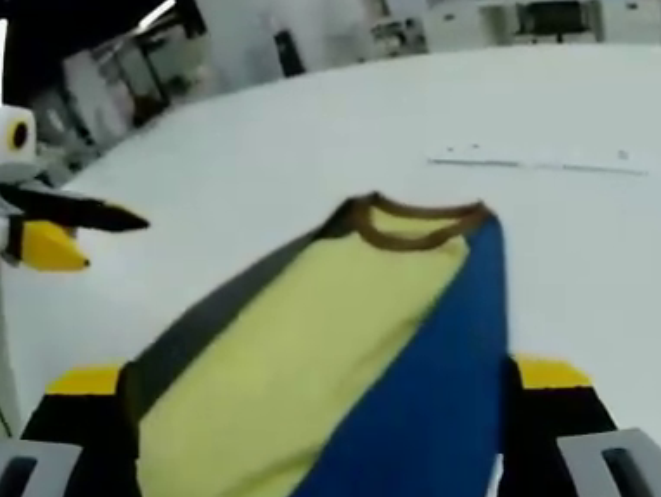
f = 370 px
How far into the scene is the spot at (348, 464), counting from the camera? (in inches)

7.2 inches

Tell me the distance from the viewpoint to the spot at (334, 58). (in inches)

108.4 inches

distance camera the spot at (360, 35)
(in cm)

283.9 centimeters

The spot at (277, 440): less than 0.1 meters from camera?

no

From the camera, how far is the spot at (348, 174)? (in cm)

50.7 centimeters

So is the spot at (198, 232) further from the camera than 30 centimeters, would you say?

yes

